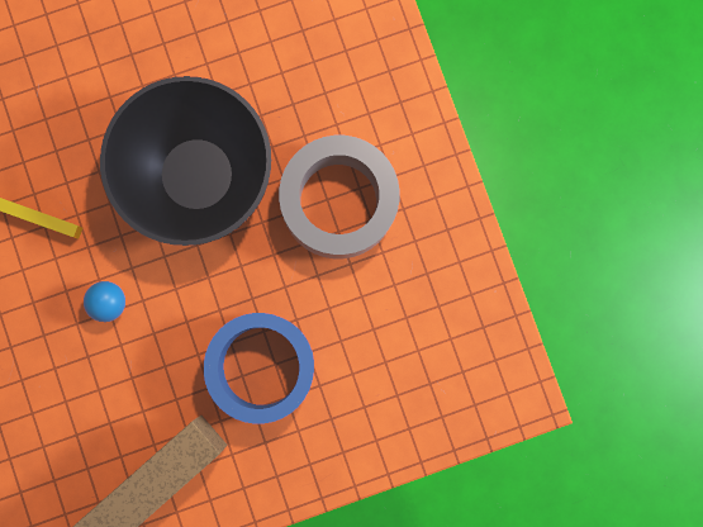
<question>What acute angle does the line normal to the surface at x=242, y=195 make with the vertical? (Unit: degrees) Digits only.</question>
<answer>54</answer>
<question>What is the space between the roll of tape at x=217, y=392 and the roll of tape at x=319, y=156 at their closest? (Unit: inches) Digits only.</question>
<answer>2.8</answer>
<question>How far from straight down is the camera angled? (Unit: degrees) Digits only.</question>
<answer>5</answer>
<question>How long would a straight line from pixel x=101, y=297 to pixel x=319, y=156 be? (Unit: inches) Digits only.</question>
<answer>9.7</answer>
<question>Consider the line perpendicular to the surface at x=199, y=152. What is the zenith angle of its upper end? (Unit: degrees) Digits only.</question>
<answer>0</answer>
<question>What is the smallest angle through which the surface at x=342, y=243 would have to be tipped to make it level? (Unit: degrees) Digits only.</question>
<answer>0</answer>
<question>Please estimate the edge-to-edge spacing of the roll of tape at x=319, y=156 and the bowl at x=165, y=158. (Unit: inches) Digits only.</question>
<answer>0.5</answer>
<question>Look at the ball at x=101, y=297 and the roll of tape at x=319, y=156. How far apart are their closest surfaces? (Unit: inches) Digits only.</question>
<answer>6.8</answer>
